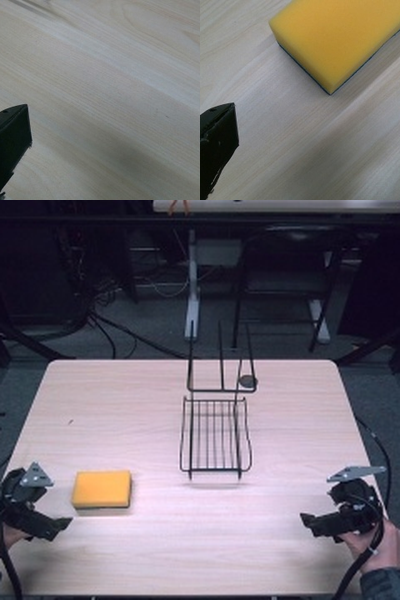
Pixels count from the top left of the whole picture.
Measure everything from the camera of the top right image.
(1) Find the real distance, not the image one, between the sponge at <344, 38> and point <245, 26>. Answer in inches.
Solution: My estimate is 4.0 inches.
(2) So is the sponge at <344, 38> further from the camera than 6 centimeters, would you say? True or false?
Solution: true
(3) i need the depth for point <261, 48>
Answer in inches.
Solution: Estimated at 6.6 inches.
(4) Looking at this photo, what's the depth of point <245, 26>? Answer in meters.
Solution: Depth: 0.175 meters.
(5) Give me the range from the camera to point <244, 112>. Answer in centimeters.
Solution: 15.8 centimeters from the camera.
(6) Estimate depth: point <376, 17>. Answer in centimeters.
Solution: It's about 12.2 centimeters away.
